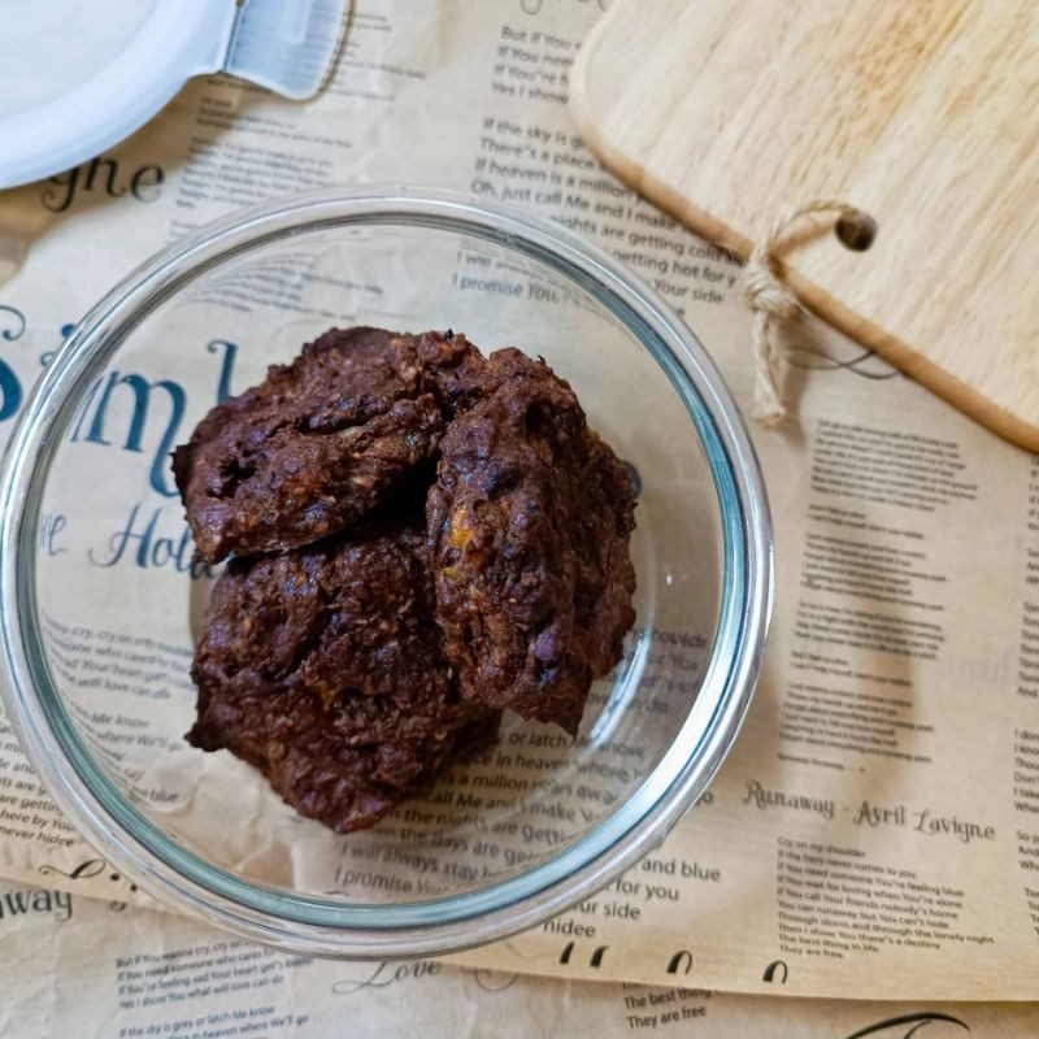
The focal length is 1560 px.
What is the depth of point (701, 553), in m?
0.317
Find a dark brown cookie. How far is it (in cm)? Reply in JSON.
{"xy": [530, 544], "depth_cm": 25.3}
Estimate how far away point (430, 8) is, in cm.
34.4
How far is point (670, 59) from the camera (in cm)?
33.5
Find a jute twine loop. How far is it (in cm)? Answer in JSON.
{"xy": [782, 298], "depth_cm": 32.6}
